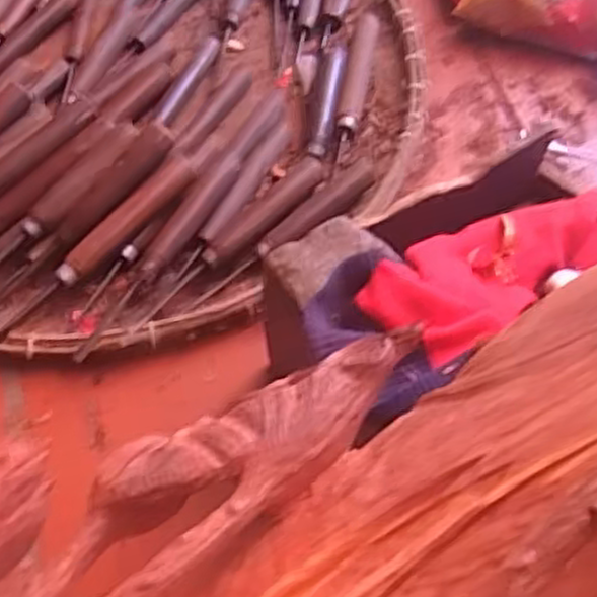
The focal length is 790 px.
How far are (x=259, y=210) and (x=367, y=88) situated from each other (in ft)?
0.514

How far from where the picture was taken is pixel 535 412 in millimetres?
218

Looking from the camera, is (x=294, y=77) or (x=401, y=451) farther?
(x=294, y=77)

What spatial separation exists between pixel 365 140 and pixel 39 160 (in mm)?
243

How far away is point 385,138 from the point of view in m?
0.610

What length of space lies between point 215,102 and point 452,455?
457 mm

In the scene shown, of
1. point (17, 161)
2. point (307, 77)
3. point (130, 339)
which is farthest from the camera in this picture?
point (307, 77)

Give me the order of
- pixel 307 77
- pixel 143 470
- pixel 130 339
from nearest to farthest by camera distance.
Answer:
pixel 143 470, pixel 130 339, pixel 307 77

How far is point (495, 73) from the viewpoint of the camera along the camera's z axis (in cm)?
65.5

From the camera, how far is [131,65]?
629 mm

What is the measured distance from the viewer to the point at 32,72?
61.8cm

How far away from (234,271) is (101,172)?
0.379 feet

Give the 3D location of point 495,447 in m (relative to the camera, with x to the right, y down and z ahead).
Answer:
(0.053, 0.040, 0.217)

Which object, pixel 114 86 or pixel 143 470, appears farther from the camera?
pixel 114 86

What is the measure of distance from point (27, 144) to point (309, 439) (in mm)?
413

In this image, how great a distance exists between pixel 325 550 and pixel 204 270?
34.6cm

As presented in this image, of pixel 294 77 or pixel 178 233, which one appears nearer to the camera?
pixel 178 233

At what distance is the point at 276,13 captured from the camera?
67.7cm

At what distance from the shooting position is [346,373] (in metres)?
0.255

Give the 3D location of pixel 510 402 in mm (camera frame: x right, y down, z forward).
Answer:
(60, 29, 224)

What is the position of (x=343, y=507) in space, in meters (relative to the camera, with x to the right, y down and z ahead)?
(0.013, 0.060, 0.232)

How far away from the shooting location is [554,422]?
8.42 inches

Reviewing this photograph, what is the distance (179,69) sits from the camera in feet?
2.080
